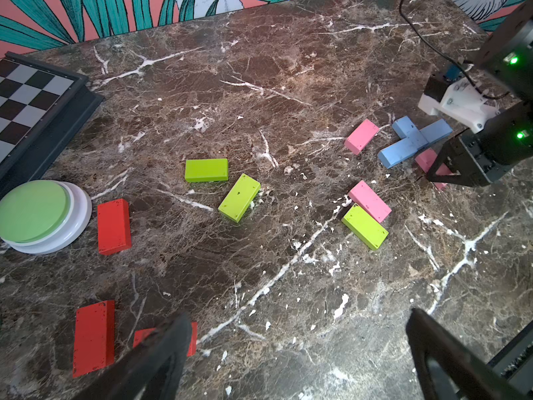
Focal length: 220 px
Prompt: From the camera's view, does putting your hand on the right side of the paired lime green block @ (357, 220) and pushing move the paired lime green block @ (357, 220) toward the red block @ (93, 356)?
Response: yes

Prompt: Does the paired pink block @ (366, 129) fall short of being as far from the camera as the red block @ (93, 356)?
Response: no

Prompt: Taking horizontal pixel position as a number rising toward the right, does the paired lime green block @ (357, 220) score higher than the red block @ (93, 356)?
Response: yes

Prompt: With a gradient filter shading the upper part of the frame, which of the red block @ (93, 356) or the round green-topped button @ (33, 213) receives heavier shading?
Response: the round green-topped button

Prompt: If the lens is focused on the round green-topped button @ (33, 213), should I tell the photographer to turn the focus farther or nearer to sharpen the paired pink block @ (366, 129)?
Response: farther

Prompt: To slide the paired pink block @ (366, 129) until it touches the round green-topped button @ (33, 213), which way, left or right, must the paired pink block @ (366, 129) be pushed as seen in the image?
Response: left

